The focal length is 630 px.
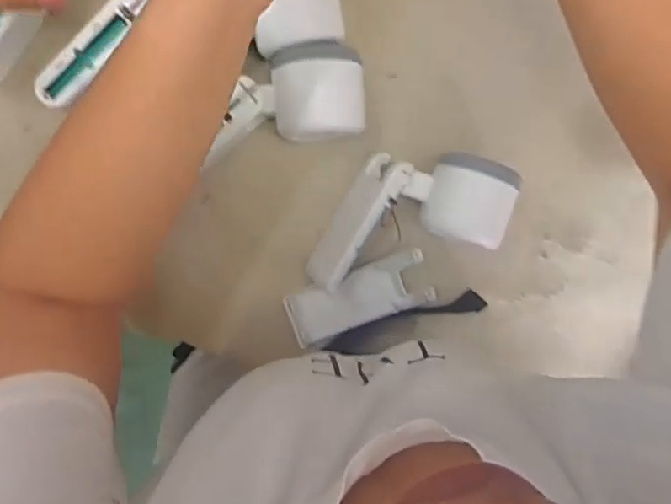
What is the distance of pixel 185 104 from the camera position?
0.303 metres

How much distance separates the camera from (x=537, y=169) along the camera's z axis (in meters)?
0.474

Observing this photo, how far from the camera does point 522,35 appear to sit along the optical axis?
0.468 m

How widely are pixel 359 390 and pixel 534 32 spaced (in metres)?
0.302

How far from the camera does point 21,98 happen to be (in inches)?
16.91

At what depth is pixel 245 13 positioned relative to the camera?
11.84 inches

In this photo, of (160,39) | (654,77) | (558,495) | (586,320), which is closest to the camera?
(558,495)

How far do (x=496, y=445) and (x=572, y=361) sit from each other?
207mm

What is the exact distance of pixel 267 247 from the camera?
1.488 ft

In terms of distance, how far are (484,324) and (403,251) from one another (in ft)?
0.277

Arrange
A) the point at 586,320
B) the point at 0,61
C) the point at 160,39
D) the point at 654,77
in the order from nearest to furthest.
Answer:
the point at 160,39, the point at 654,77, the point at 0,61, the point at 586,320

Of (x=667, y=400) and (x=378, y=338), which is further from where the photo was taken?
(x=378, y=338)

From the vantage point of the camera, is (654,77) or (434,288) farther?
(434,288)

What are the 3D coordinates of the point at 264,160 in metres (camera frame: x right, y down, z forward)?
(-0.050, -0.064, 0.444)

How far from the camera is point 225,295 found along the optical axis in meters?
0.452

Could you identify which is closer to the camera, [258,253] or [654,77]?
[654,77]

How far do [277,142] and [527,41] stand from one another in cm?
20.1

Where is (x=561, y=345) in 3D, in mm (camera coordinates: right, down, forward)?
(168, 70, 470)

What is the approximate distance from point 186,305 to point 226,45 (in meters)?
0.209

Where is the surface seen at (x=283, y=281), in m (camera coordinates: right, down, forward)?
(-0.038, 0.022, 0.456)

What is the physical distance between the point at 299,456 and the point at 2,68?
12.98 inches

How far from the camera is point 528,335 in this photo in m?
0.475

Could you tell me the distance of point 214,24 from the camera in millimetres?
289
